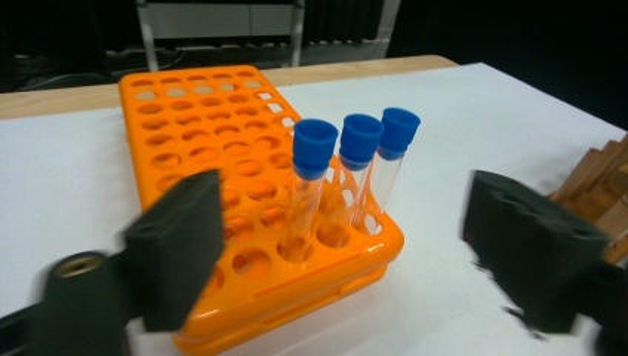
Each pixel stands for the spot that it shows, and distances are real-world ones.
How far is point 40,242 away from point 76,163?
79 millimetres

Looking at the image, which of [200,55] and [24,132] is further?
[200,55]

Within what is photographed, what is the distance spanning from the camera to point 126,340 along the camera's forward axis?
51 millimetres

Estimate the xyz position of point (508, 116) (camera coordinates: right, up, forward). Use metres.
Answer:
(0.264, 0.084, 0.433)

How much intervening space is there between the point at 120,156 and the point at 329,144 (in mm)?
227

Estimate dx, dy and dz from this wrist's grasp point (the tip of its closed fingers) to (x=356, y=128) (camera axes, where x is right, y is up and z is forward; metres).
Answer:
(0.007, 0.028, 0.017)

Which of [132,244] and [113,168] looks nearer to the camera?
[132,244]

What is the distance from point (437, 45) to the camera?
1286mm

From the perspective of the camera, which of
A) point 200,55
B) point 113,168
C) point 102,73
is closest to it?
point 113,168

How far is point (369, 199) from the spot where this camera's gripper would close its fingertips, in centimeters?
5.3

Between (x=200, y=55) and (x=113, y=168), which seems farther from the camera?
(x=200, y=55)

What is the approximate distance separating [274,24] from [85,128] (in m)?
1.604

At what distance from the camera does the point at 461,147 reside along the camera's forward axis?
0.353m

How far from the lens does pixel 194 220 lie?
75 millimetres

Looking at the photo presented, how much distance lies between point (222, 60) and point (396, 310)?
202.5 centimetres

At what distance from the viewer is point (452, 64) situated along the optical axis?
62.2 centimetres

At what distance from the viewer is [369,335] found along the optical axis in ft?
0.596

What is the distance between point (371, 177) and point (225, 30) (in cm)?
169.8

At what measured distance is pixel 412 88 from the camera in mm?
462

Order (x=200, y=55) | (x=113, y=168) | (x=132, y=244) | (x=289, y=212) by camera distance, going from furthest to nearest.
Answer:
(x=200, y=55) → (x=113, y=168) → (x=289, y=212) → (x=132, y=244)

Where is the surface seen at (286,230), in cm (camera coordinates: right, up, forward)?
(-1.3, -2.4, 15.0)

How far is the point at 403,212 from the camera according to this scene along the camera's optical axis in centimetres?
26.2

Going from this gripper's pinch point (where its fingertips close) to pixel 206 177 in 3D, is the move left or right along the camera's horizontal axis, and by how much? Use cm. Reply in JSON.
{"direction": "left", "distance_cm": 4.0}

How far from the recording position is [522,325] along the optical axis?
7.83 inches

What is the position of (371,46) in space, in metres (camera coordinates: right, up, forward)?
(0.452, 1.049, 2.555)

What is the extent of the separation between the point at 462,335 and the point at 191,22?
1.695 meters

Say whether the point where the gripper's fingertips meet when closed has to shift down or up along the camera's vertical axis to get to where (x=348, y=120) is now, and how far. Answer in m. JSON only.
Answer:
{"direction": "up", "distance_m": 0.031}
